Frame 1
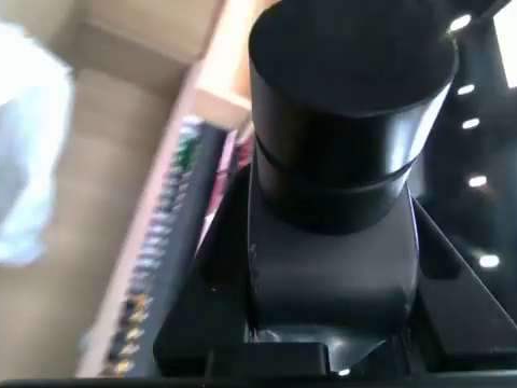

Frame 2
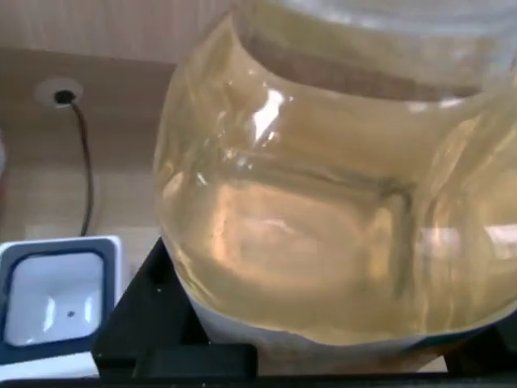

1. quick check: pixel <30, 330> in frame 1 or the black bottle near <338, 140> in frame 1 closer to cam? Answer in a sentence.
In the depth comparison of pixel <30, 330> in frame 1 and the black bottle near <338, 140> in frame 1, the closer one is the black bottle near <338, 140> in frame 1.
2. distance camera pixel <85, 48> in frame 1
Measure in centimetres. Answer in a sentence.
The camera is separated from pixel <85, 48> in frame 1 by 80.9 centimetres.
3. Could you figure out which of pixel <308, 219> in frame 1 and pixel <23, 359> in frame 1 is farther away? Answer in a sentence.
Looking at pixel <308, 219> in frame 1 and pixel <23, 359> in frame 1, the one further back is pixel <23, 359> in frame 1.
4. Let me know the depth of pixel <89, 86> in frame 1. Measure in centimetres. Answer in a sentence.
The distance from the camera to pixel <89, 86> in frame 1 is 85.1 centimetres.
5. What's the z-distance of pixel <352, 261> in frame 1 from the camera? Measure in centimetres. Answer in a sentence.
The range from the camera to pixel <352, 261> in frame 1 is 8.0 centimetres.
